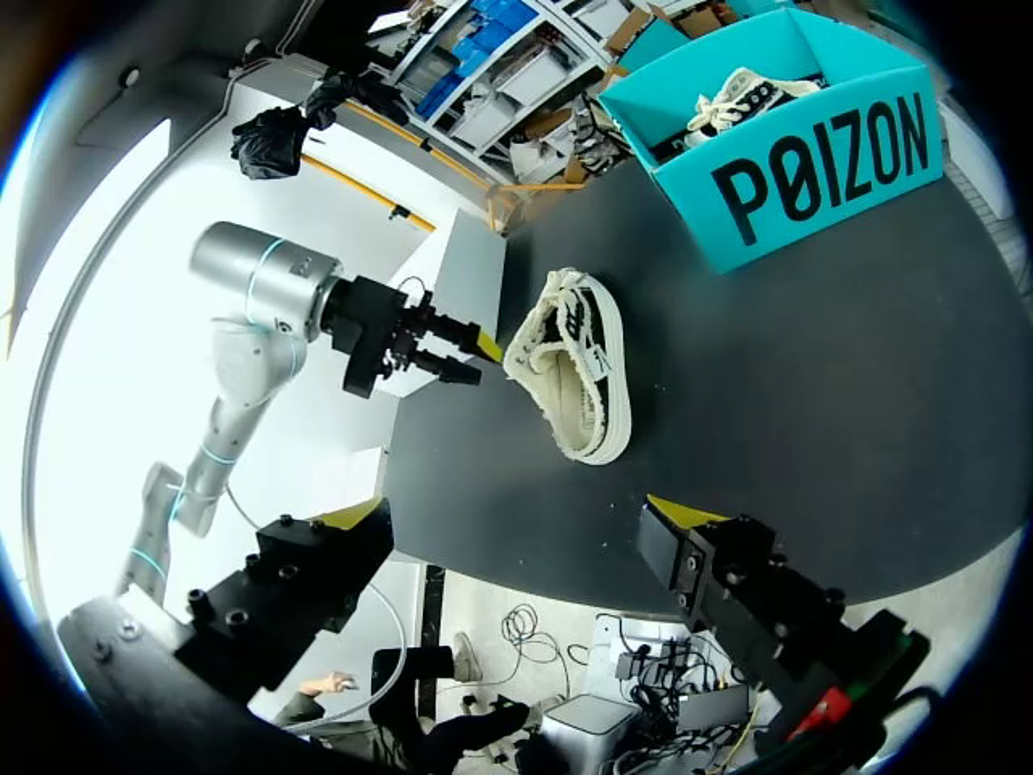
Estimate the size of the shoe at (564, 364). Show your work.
Actual size: about 20.6 cm
Endpoints: (556, 271), (574, 459)
Apparent size = sqrt((574 - 556)^2 + (459 - 271)^2) = 189 px
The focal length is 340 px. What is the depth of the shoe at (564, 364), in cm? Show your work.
Distance = focal length * actual size / apparent size = 340 * 20.6 / 189 = 37.1 cm
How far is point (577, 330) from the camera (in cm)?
33.0
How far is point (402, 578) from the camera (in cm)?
154.4
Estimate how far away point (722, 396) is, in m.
0.279
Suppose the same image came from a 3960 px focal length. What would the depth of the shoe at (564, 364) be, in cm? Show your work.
Distance = focal length * actual size / apparent size = 3960 * 20.6 / 189 = 431.6 cm
